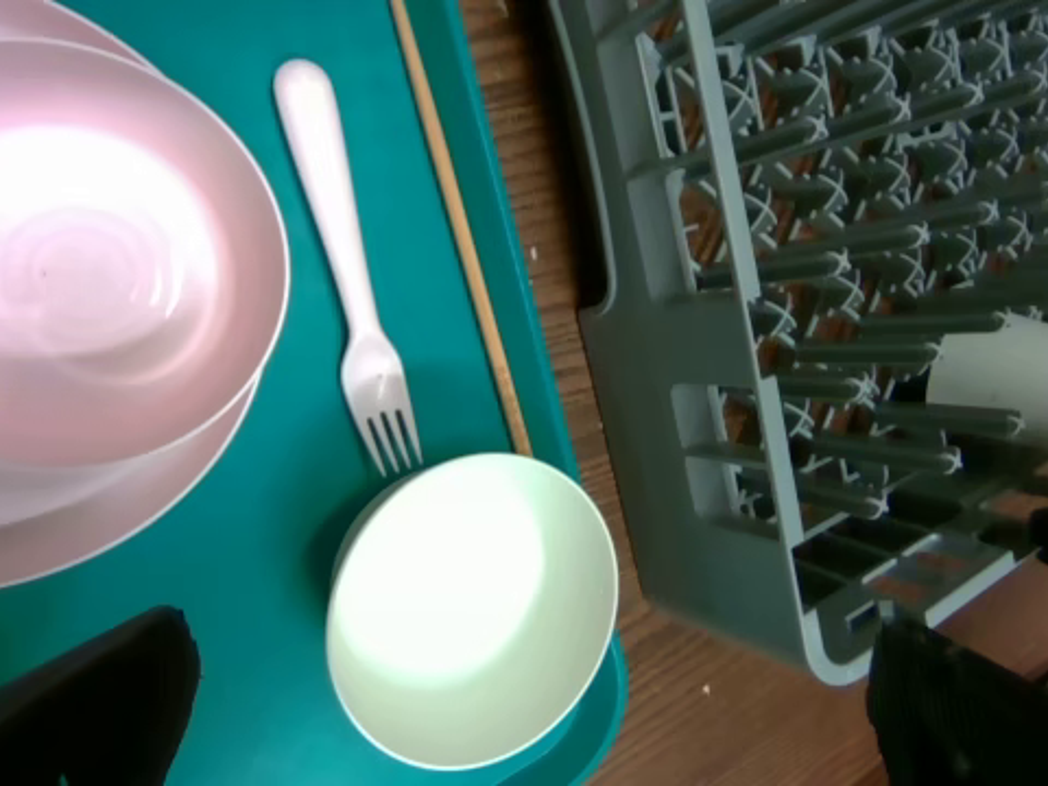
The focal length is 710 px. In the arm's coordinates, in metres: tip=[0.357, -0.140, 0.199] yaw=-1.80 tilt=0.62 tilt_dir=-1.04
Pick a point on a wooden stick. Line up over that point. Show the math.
Wooden stick: at (481, 293)
Spot straight below the gripper: (293, 460)
Gap right in the picture ≈ 0.077 m
Gap up in the picture ≈ 0.068 m
Picture right, in the arm's axes = (cos(yaw), sin(yaw)) = (cos(-1.80), sin(-1.80)) = (-0.227, -0.974)
Picture up, in the arm's axes = (-sin(yaw), cos(yaw)) = (0.974, -0.227)
Move = gap right × picture right + gap up × picture up = 0.077 × (-0.227, -0.974) + 0.068 × (0.974, -0.227) = (0.049, -0.090) m
Goal = tip + move = (0.357, -0.140) + (0.049, -0.090) = (0.406, -0.230) m
Length of the move = √(0.049² + (-0.090)²) = 0.102 m
Lined up before the move (within 0.02 m)? 0.102 ≥ 0.02, so no
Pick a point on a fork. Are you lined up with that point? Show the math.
Fork: at (370, 370)
Spot straight below the gripper: (293, 460)
Gap right in the picture ≈ 0.028 m
Gap up in the picture ≈ 0.035 m
Picture right, in the arm's axes = (cos(yaw), sin(yaw)) = (cos(-1.80), sin(-1.80)) = (-0.227, -0.974)
Picture up, in the arm's axes = (-sin(yaw), cos(yaw)) = (0.974, -0.227)
Move = gap right × picture right + gap up × picture up = 0.028 × (-0.227, -0.974) + 0.035 × (0.974, -0.227) = (0.028, -0.035) m
Goal = tip + move = (0.357, -0.140) + (0.028, -0.035) = (0.385, -0.175) m
Length of the move = √(0.028² + (-0.035)²) = 0.045 m
Lined up (within 0.02 m)? 0.045 ≥ 0.02, so no
